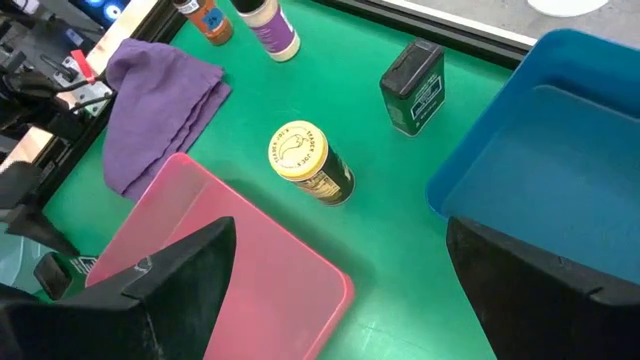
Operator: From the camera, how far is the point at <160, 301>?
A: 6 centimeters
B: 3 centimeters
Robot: A: 6 centimeters
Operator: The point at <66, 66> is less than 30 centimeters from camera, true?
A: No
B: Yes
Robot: A: No
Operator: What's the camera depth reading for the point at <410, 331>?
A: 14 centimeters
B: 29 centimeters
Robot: B: 29 centimeters
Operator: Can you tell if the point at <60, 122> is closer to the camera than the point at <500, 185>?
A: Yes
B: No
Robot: B: No
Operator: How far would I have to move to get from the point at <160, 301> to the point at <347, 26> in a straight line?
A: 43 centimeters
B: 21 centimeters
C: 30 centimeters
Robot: A: 43 centimeters
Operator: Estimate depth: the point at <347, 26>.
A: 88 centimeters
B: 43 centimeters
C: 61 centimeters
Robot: B: 43 centimeters
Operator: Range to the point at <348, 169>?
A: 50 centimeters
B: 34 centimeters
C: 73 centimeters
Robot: B: 34 centimeters
